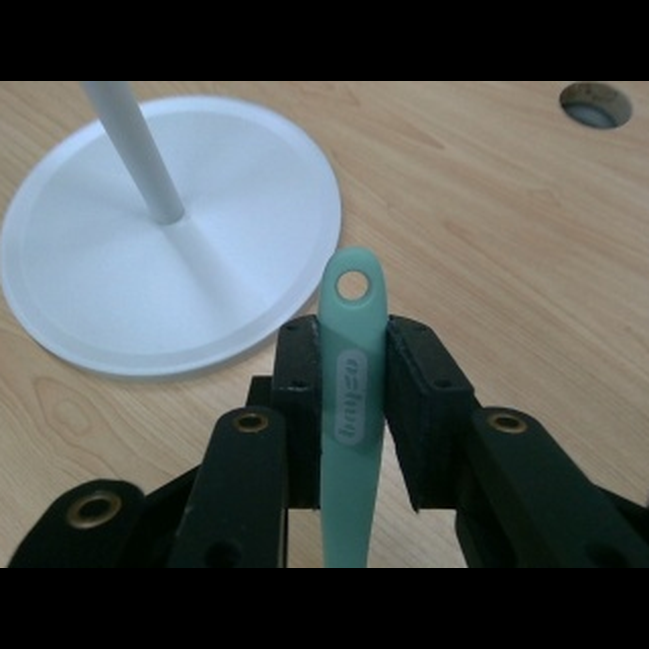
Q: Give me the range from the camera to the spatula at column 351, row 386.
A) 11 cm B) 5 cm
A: A) 11 cm
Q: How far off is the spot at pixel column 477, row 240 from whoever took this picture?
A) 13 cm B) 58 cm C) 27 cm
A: C) 27 cm
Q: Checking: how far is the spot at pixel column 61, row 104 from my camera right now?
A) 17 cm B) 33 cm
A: B) 33 cm
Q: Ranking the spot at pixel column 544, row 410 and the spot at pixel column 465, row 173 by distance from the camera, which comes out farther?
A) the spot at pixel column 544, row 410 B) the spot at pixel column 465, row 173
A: B) the spot at pixel column 465, row 173
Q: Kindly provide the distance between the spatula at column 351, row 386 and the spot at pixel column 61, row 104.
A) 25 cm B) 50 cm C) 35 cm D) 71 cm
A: C) 35 cm
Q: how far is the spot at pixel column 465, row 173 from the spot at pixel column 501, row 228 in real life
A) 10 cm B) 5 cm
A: B) 5 cm
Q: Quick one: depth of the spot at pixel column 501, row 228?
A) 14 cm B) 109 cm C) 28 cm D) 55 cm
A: C) 28 cm
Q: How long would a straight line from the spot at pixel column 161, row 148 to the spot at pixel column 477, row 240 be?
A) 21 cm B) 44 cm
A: A) 21 cm
